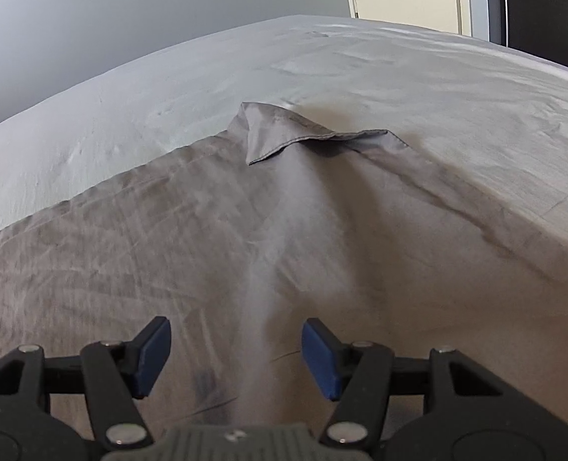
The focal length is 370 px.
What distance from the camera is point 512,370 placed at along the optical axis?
0.470 ft

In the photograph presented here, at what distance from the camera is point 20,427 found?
0.148ft

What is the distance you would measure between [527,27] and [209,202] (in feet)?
5.385

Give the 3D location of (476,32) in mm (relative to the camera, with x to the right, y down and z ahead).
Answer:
(902, -883, 1358)

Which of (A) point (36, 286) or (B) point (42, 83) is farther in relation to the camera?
(B) point (42, 83)

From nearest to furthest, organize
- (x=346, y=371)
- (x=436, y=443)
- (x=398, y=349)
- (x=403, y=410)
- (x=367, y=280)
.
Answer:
(x=436, y=443) < (x=346, y=371) < (x=403, y=410) < (x=398, y=349) < (x=367, y=280)

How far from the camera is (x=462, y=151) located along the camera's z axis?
286 mm

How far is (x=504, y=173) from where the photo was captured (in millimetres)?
254

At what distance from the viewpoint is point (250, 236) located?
0.811 feet

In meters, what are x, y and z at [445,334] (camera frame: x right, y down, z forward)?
(0.081, 0.050, 0.167)

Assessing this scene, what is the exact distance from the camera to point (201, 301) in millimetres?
210

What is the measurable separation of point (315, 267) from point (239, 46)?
2.168 feet

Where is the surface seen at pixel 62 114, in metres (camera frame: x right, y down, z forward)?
(-0.417, -0.226, 0.603)

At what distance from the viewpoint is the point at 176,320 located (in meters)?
0.201

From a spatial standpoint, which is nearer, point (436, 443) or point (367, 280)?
point (436, 443)

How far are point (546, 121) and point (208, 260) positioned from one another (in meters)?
0.360

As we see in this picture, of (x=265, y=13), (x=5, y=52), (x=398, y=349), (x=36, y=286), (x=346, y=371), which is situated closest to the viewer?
(x=346, y=371)

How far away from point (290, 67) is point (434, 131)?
293 mm

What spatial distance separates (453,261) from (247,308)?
0.121 meters

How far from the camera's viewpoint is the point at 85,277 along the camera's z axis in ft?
0.783

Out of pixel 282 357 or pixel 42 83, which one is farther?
pixel 42 83

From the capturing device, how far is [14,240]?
291mm

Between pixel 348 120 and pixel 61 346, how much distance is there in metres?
0.318
